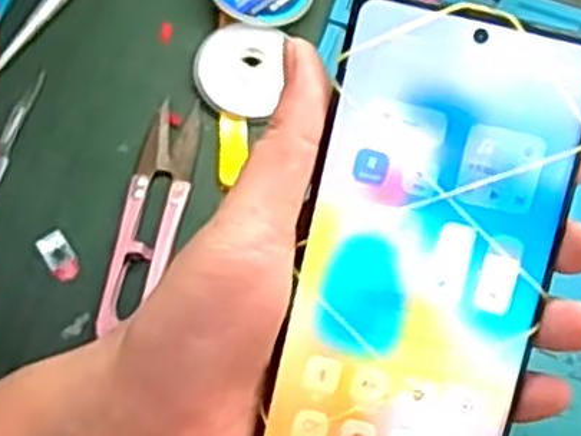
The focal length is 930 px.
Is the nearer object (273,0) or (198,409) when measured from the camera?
(198,409)

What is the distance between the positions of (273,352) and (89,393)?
55 millimetres

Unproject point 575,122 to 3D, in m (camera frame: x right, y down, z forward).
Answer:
(0.082, -0.028, 0.264)

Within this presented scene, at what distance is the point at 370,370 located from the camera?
0.277m

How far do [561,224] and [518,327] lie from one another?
3.3 cm

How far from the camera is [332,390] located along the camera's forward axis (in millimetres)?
278

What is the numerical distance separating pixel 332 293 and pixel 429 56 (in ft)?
0.244

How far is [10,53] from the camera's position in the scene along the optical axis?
15.46 inches

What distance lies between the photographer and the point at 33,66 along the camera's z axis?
39.2 cm

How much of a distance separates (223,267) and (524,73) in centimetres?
10.1

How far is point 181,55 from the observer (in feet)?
1.283

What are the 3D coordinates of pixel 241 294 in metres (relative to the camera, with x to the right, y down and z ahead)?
(-0.014, 0.022, 0.263)

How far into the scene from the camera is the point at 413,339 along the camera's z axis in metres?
0.274

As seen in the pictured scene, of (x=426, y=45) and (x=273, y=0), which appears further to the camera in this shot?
(x=273, y=0)

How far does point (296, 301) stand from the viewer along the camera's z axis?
0.276 metres

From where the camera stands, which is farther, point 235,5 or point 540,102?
point 235,5

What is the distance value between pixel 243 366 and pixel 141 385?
30mm

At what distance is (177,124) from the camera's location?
0.382m

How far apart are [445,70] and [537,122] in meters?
0.030

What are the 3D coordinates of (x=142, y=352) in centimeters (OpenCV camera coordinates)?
(-4.2, 3.8, 26.7)

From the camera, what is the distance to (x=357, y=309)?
27.4 cm
